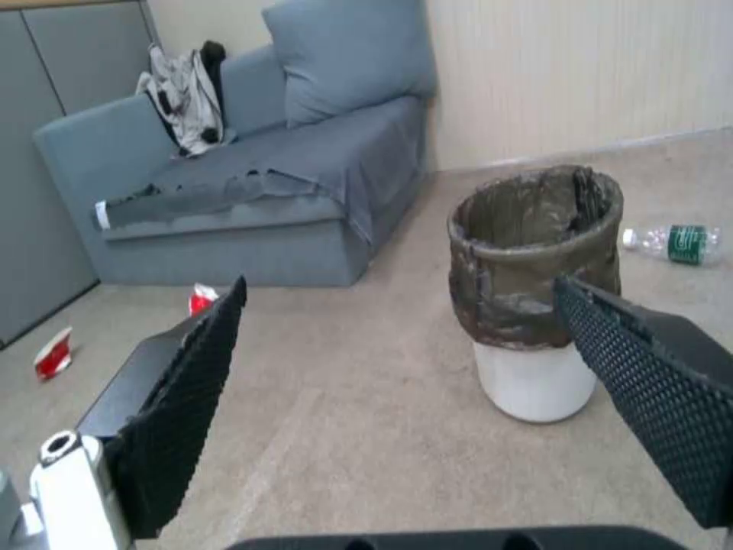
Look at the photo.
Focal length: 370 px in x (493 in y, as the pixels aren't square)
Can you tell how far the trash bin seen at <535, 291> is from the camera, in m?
Approximately 0.520 meters

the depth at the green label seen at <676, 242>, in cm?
Approximately 81.4 centimeters

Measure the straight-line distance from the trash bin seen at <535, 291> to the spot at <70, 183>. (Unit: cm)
Approximately 186.3 centimeters

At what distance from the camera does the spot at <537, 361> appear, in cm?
Approximately 58.0 centimeters

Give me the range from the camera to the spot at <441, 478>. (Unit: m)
Approximately 0.589 meters

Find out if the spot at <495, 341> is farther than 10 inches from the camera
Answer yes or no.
Yes

